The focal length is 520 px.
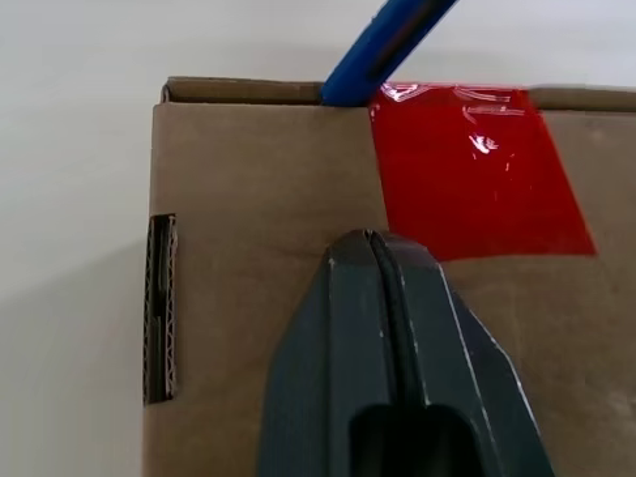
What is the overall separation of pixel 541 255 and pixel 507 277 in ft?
0.035

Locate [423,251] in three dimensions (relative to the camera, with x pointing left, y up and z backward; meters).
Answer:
(-0.018, -0.002, -0.088)

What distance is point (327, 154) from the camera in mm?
111

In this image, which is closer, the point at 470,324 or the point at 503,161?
the point at 470,324

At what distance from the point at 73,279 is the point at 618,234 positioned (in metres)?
0.145

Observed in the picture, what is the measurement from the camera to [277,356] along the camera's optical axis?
0.071 m

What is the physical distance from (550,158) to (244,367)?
0.283 ft

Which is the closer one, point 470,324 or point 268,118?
point 470,324

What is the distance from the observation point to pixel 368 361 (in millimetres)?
62

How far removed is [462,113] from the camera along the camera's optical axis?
123 mm

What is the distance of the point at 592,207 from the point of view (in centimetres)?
11.7

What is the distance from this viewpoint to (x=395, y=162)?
11.3 cm

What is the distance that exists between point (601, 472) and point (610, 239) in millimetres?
50

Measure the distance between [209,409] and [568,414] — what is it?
0.065 m

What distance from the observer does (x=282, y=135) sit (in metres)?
0.112

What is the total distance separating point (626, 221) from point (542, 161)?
24mm

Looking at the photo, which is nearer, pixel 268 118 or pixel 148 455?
pixel 148 455

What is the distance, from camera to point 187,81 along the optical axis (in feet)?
0.381

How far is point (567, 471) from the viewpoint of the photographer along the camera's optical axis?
3.58 inches

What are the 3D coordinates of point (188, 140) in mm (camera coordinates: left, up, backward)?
(27, 21, -108)

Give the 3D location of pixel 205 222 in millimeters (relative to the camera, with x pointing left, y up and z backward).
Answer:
(22, 3, -101)
